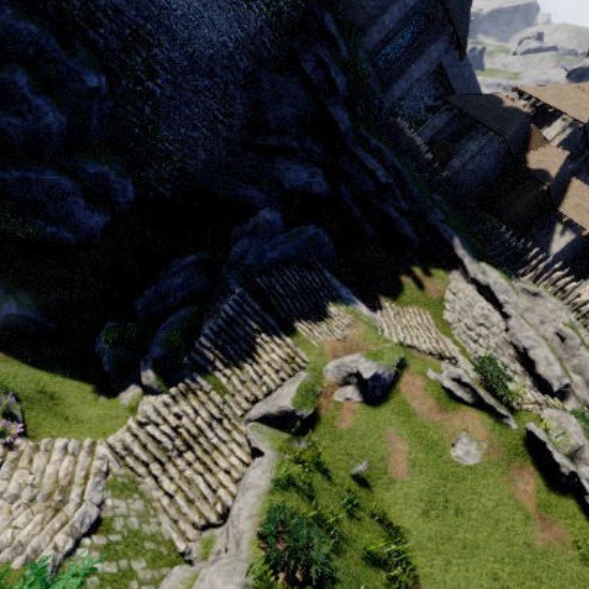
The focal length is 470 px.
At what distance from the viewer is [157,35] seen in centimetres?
2100

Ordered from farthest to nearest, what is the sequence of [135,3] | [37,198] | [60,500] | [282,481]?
[135,3], [37,198], [282,481], [60,500]

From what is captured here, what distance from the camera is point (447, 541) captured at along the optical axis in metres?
14.0

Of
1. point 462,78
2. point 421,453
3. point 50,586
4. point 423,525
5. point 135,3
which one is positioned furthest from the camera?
point 462,78

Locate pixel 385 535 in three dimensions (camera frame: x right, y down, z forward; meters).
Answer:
(2.69, 7.11, 13.61)

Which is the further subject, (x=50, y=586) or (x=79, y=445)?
(x=79, y=445)

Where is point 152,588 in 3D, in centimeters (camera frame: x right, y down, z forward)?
(-319, 667, 1065)

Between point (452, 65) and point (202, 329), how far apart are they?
39483 mm

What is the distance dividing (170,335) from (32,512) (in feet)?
23.4

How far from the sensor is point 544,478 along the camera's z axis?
16164 mm

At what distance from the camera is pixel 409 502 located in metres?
14.9

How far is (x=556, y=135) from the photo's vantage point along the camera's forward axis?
115ft

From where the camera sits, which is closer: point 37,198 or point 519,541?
point 519,541

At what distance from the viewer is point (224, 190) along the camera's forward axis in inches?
1002

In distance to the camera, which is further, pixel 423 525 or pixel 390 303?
pixel 390 303

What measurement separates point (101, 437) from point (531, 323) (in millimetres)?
20774

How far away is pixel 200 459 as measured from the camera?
13940 mm

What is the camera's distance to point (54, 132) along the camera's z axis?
18465mm

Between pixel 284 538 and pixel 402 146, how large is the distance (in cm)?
2500

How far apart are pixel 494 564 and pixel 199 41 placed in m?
24.0

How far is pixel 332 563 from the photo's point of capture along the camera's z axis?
33.9 ft

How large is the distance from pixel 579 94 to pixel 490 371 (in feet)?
97.5

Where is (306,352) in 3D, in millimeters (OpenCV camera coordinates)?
(498, 2339, 18578)
